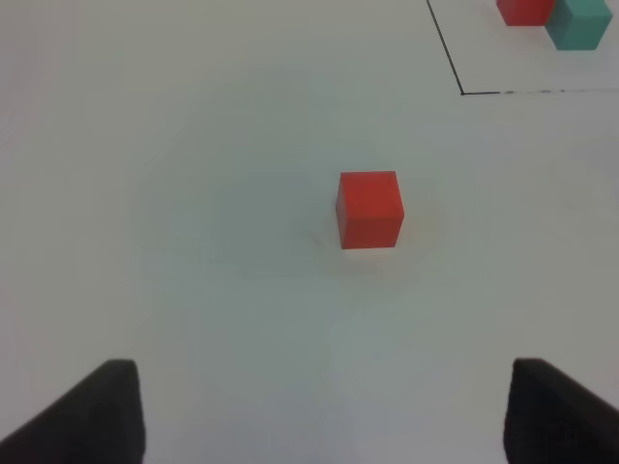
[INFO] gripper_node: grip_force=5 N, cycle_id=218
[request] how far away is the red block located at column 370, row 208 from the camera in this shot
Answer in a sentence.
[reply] The depth of the red block located at column 370, row 208 is 15 inches.
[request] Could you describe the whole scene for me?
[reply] A pale, mostly empty surface is seen from above, with a red block near the middle. Another red block and a green one are partly visible at the top right, near thin black lines on the surface. Two dark, blurry shapes, probably the gripper's fingers, poke in at the bottom corners.
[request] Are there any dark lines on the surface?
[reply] Yes, thin black lines meet at a corner toward the upper right.
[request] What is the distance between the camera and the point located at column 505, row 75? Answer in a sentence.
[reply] From the look of it, the point located at column 505, row 75 is 21 inches from the camera.
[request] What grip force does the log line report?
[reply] The log line reports a grip force of 5 N.
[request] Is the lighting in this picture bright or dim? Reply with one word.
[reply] Bright
